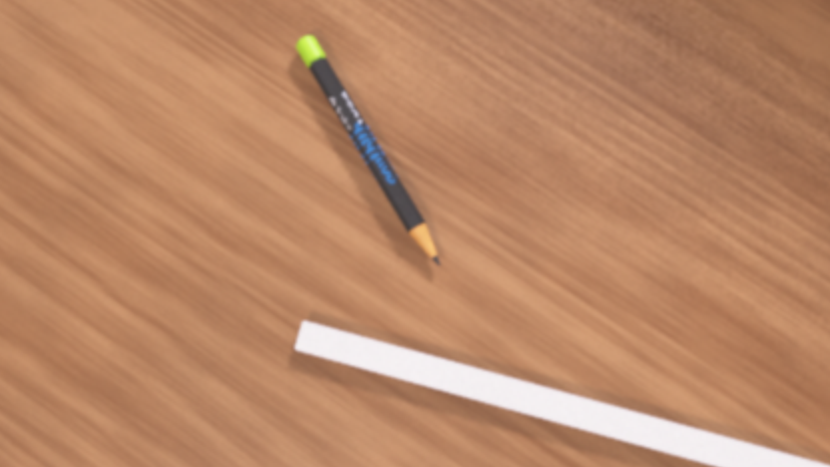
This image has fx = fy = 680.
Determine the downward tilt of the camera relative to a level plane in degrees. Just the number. 82
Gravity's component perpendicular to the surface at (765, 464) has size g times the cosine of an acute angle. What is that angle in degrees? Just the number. 1
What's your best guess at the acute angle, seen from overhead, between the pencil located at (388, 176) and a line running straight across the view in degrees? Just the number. 59
